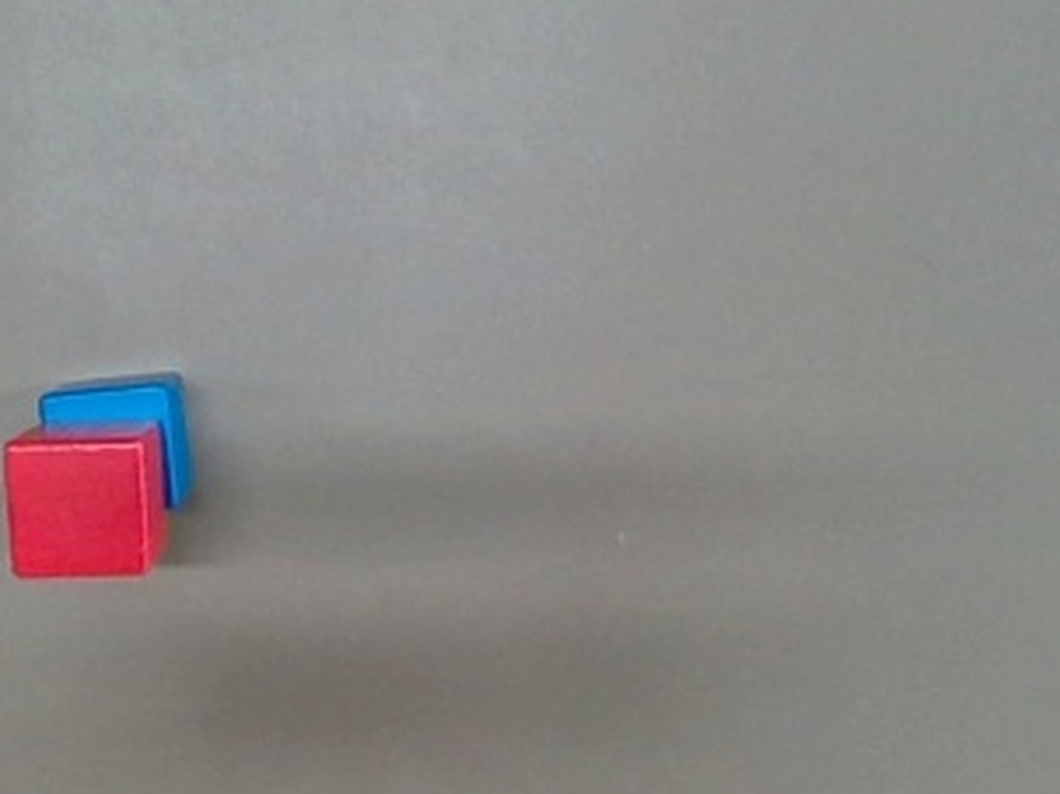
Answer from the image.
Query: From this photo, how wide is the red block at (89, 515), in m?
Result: ~0.05 m
